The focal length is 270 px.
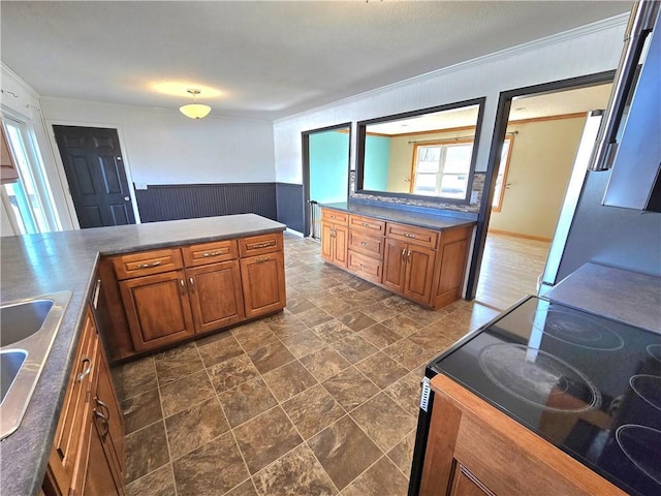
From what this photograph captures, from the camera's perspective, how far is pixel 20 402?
0.63 meters

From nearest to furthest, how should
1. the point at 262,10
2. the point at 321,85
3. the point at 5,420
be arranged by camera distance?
1. the point at 5,420
2. the point at 262,10
3. the point at 321,85

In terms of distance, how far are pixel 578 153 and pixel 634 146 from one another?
4.92 feet

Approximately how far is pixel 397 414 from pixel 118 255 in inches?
78.6

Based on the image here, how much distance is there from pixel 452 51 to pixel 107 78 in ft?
12.0

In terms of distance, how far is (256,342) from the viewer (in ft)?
7.42

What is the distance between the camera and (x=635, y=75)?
553mm

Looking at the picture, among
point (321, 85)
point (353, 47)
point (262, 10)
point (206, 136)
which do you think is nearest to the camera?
point (262, 10)

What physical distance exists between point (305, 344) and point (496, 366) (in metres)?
1.66

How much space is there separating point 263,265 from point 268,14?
181 cm

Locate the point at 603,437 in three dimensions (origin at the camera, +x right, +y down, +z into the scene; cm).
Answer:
(58, 40, 58)

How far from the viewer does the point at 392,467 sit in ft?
4.38

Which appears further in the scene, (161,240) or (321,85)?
(321,85)

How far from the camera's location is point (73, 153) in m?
4.19

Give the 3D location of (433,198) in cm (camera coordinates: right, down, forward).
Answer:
(117, -56, 313)

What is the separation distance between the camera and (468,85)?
2652 millimetres

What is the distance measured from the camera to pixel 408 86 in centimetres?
314

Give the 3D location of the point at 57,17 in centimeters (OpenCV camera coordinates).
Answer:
(-185, -156, 186)

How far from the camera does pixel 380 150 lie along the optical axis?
24.3ft

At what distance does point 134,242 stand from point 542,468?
2.28 metres

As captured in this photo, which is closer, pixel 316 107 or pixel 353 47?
pixel 353 47

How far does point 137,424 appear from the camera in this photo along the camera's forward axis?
154 cm

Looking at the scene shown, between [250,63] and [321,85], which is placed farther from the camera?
[321,85]
